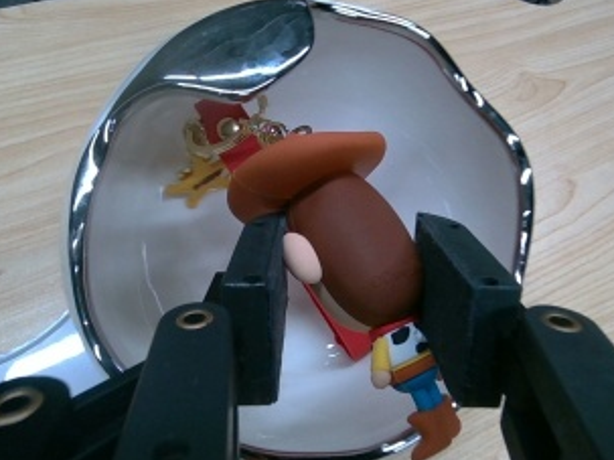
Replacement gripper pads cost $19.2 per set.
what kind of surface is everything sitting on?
Light wood-grain surface
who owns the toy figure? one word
Unknown
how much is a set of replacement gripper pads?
$19.2 per set
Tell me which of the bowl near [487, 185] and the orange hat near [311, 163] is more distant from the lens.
bowl
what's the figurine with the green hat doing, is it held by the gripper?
It's held, but the hat is orange-brown.
